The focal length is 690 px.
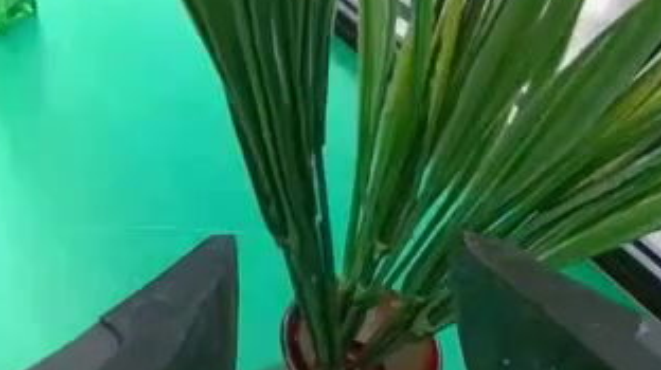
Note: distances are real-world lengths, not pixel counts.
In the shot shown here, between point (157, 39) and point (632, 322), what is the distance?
404 mm

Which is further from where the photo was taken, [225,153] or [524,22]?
[225,153]

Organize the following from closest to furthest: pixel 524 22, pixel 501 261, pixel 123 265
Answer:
1. pixel 501 261
2. pixel 524 22
3. pixel 123 265

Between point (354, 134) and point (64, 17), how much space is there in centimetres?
20.8

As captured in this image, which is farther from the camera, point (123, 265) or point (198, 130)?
point (198, 130)

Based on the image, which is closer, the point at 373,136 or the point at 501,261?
the point at 501,261

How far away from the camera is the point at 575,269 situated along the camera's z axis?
1.175 feet

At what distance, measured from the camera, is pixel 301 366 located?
0.592ft

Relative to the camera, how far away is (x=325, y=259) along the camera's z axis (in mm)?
172

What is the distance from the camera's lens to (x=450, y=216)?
17.5 cm

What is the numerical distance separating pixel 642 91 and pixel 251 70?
0.272 ft

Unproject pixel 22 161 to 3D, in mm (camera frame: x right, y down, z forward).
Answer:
(-159, -12, 339)

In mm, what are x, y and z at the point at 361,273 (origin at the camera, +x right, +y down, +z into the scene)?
(8, 24, 188)

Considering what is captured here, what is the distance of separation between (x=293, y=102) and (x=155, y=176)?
0.231 meters

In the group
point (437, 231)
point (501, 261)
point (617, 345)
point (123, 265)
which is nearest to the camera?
point (617, 345)

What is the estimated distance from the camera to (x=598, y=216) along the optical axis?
0.164 metres

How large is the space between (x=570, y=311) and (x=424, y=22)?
0.092 meters

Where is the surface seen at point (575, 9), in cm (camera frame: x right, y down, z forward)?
(5.1, -3.7, 14.8)

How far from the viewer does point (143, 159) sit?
0.358 metres

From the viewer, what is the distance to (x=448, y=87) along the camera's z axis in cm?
16.3

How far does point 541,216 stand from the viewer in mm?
167

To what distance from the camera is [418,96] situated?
0.164 m
